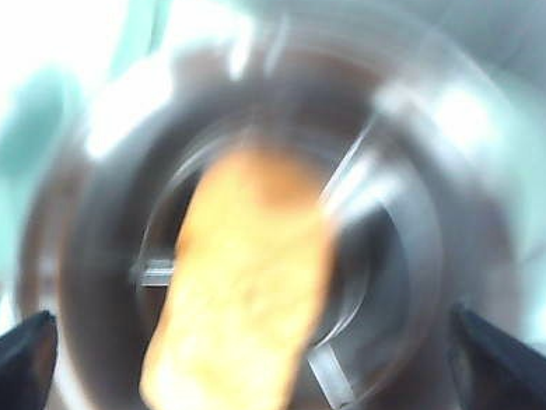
Prompt: fingertips—the potato at [255, 249] distance (centimetres)? Reply in plain English.
Response: About 7.0cm.

